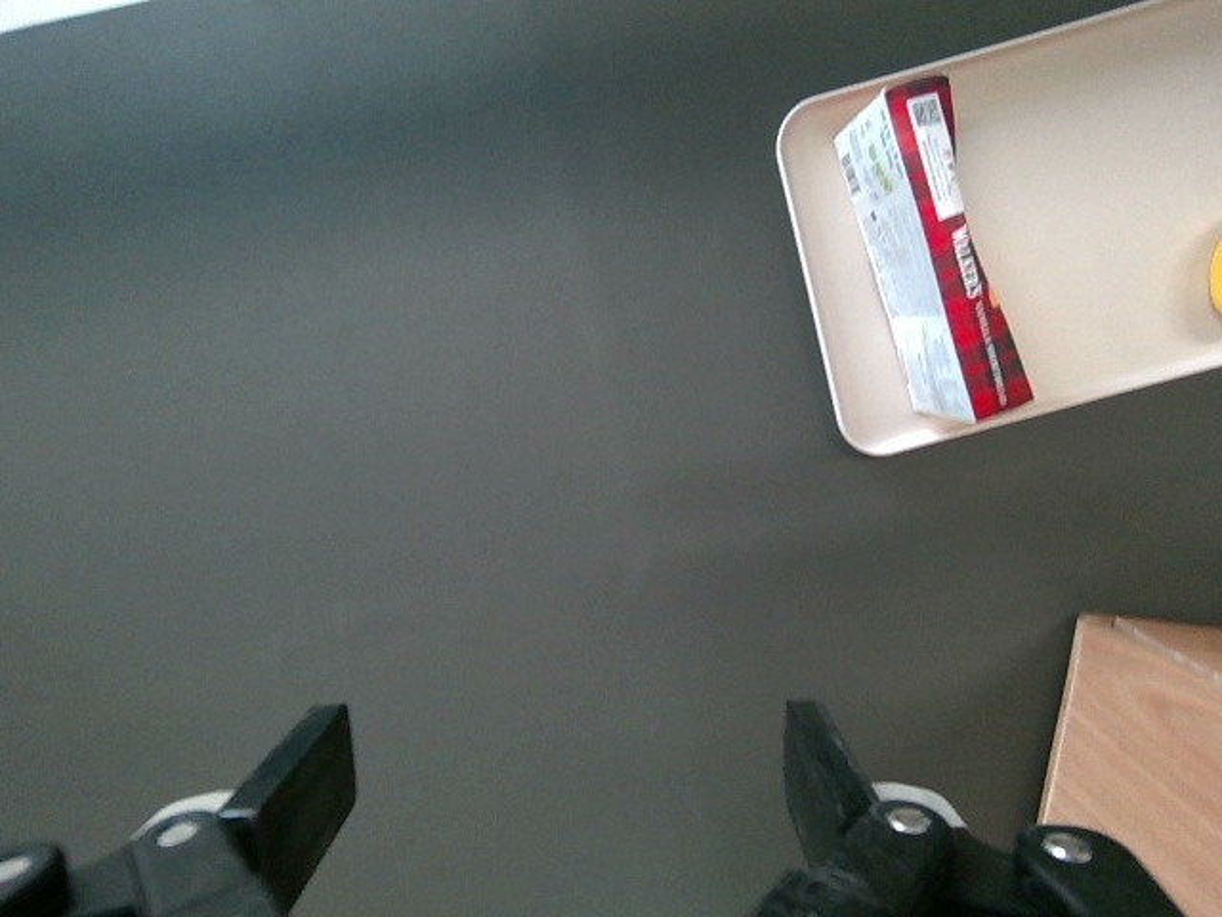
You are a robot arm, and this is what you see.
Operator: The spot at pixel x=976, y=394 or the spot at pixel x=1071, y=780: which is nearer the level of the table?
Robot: spot at pixel x=1071, y=780
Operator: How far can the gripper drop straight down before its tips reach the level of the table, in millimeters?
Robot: 417
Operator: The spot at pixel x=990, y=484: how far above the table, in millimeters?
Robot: 0
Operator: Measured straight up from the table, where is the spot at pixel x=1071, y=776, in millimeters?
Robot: 48
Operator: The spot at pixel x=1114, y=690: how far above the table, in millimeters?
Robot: 77
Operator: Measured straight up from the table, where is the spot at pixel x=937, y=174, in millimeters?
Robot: 104
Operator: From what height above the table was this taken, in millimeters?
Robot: 571
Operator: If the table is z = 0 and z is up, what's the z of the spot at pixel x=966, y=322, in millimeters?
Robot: 103
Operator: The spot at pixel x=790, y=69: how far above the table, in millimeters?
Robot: 0
